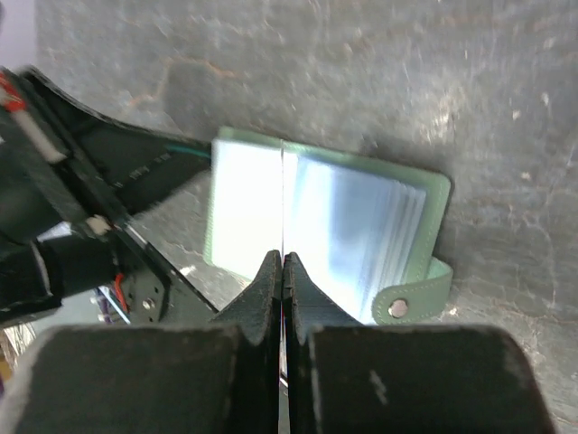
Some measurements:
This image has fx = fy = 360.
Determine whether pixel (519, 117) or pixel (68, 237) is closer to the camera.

pixel (519, 117)

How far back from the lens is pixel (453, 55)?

0.157 m

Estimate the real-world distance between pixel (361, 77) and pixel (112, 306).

0.384 m

